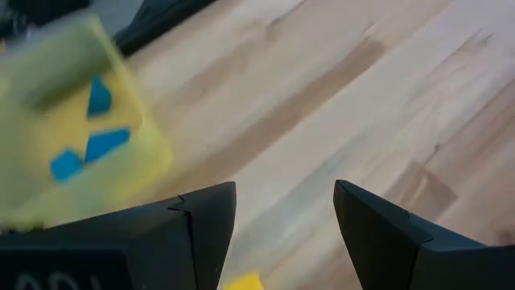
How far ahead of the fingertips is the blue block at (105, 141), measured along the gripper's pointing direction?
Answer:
roughly 15.8 centimeters
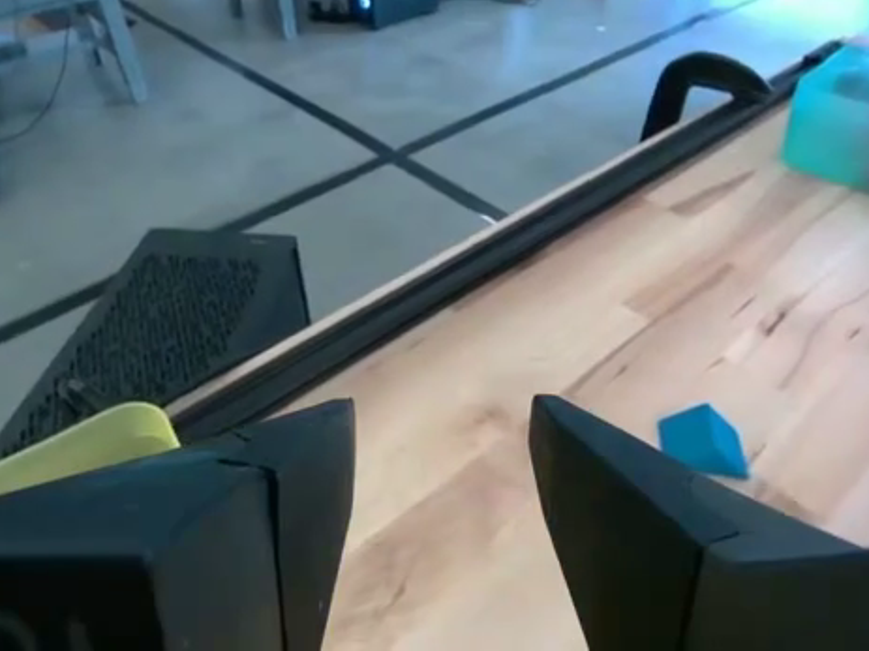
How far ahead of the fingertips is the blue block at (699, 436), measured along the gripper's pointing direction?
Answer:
roughly 17.3 centimeters
